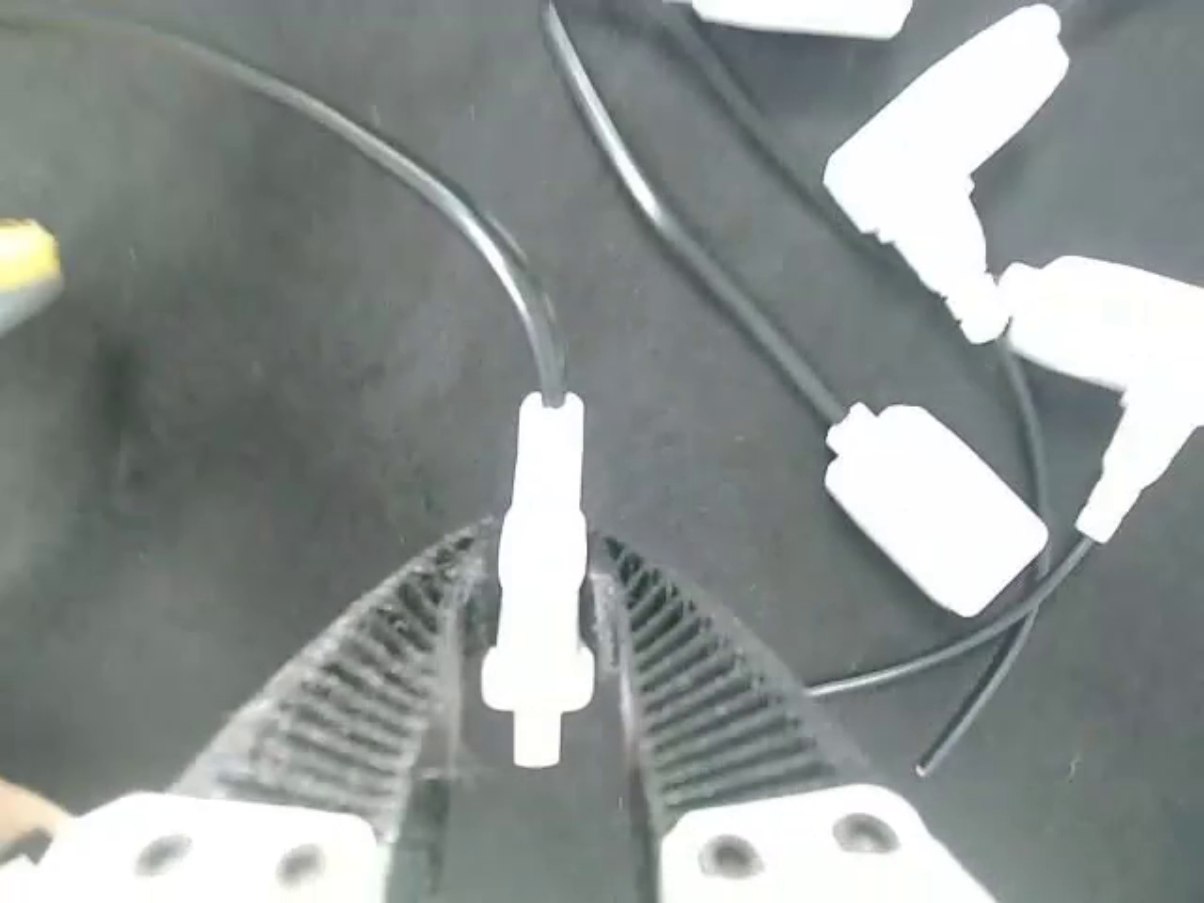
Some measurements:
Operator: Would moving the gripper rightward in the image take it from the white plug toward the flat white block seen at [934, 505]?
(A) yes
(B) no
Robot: A
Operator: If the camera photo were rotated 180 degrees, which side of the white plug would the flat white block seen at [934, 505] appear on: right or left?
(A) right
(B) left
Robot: B
